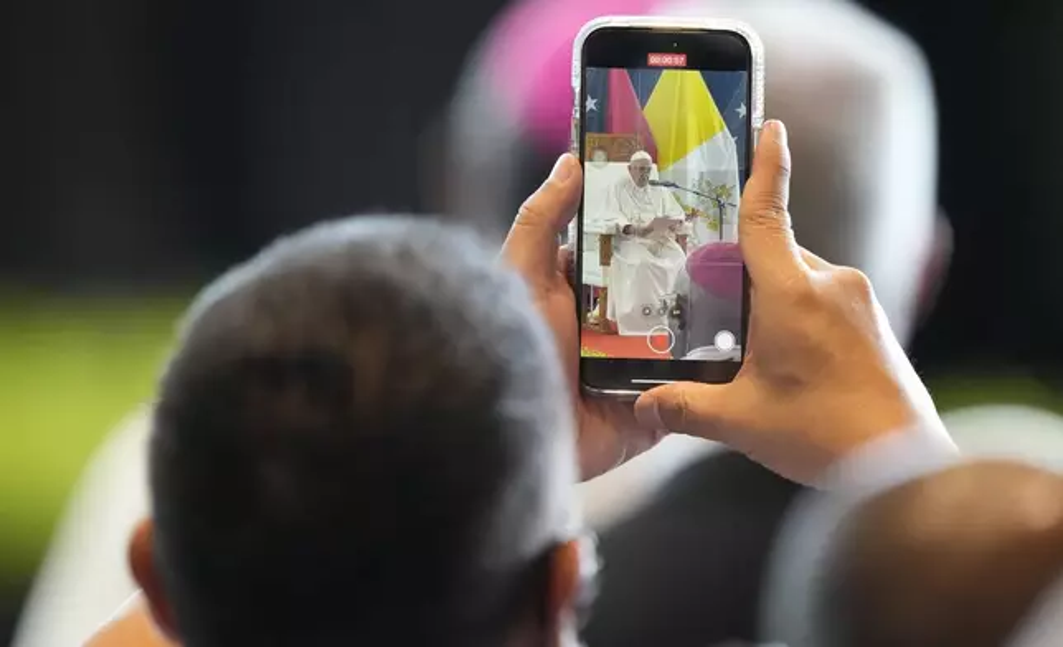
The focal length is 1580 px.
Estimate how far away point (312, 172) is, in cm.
69.2
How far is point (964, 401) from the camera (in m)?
0.697
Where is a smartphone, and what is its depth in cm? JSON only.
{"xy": [662, 198], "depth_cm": 64.7}
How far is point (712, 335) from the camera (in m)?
0.649
